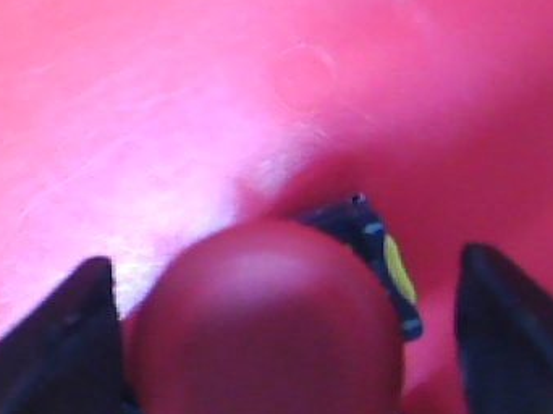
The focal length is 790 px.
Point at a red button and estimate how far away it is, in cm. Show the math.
Location: (265, 354)
Endpoints: (126, 360), (403, 360)
Size in pixels = 403 - 126 = 277 px
Actual size ~ 3.8 cm
Distance from the camera = focal length * actual size / size in pixels = 790 * 3.8 / 277 = 10.8 cm
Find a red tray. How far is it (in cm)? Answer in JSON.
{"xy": [94, 15], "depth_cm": 19.3}
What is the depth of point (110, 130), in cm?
19.0
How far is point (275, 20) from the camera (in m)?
0.188
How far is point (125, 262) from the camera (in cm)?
18.8
